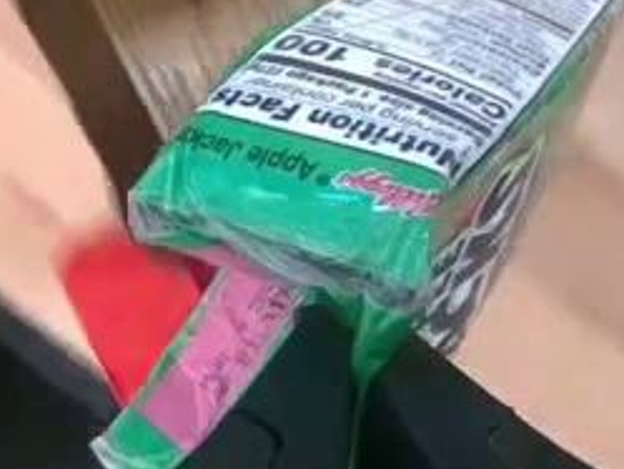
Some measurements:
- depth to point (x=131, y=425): 120mm
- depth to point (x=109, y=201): 304mm
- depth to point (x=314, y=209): 95mm
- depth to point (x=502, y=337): 271mm
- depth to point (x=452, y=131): 102mm
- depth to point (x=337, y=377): 84mm
